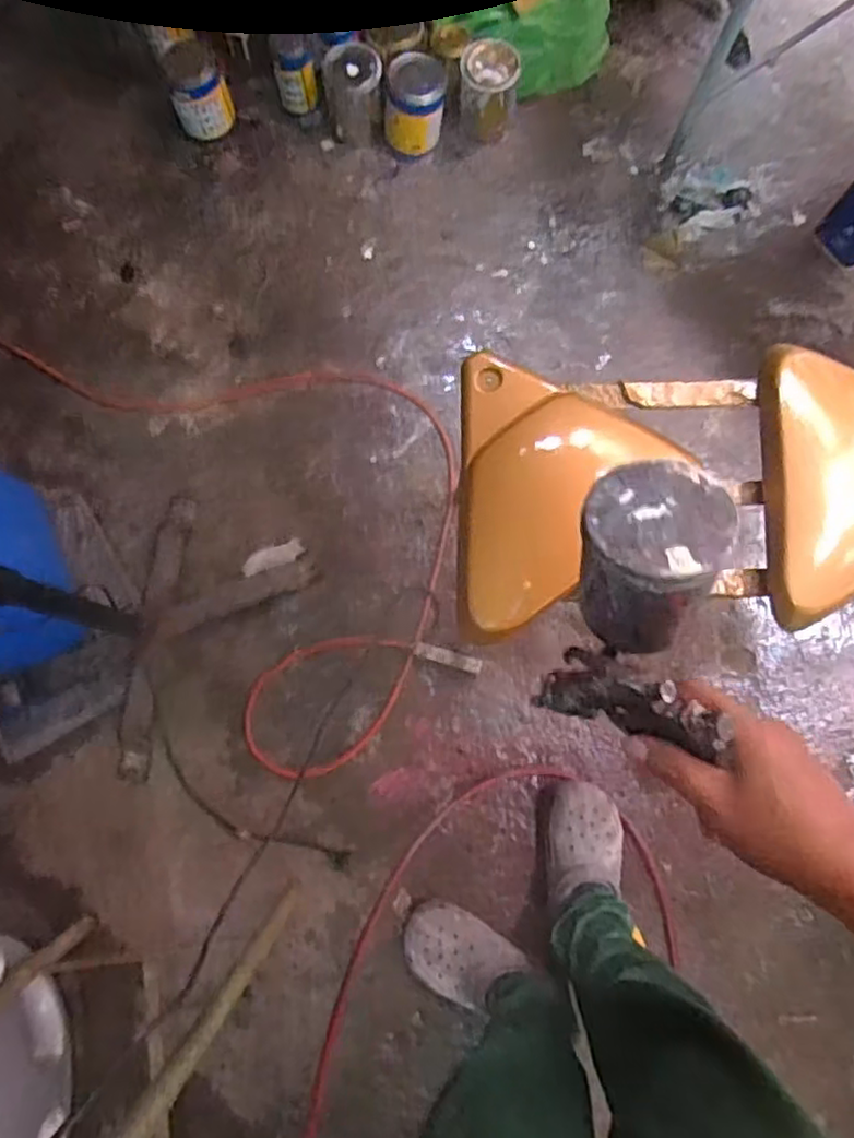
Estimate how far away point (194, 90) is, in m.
1.32
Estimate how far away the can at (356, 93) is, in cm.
136.0
